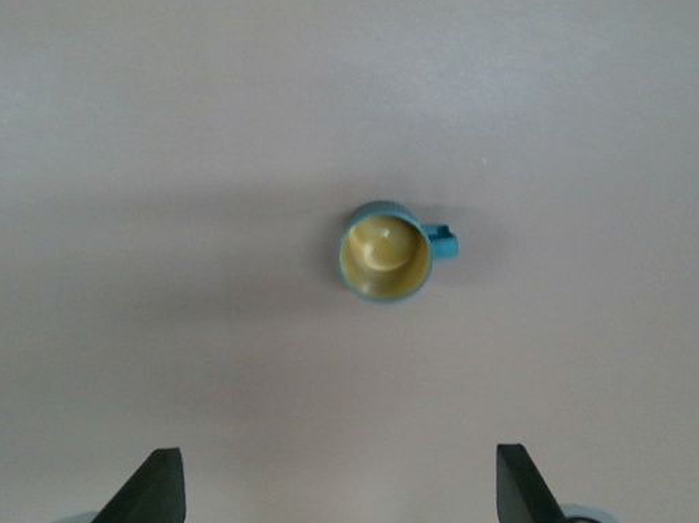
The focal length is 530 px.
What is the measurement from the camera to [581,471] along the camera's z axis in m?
0.594

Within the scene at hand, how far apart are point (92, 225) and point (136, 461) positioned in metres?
0.280

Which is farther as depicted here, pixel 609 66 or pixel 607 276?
pixel 607 276

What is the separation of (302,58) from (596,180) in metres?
0.310

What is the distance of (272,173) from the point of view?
534 millimetres

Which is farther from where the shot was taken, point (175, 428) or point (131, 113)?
point (175, 428)

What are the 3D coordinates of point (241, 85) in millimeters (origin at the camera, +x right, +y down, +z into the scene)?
(-104, -169, 515)

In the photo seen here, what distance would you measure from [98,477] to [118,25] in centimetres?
50.1

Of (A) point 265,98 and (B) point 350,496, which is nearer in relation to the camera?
(A) point 265,98

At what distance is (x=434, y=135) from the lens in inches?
20.22

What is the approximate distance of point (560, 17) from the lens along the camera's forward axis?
47.9 cm

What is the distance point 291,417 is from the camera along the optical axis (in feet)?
1.971

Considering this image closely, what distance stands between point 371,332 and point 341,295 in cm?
5.2

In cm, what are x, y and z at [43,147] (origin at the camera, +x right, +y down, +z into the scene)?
(-30.6, -11.4, 54.3)

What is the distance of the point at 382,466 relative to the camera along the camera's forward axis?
23.96 inches

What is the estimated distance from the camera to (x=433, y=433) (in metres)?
0.594

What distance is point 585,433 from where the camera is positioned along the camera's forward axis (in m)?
0.582

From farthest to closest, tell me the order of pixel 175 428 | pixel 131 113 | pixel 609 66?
pixel 175 428 → pixel 131 113 → pixel 609 66

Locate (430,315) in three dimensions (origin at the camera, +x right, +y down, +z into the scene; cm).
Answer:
(8.6, 5.7, 56.0)

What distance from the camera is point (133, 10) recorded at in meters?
0.504

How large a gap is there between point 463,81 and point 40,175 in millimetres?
432

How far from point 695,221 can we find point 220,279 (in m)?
0.490

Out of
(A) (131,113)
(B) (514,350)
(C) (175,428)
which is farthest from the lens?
(C) (175,428)
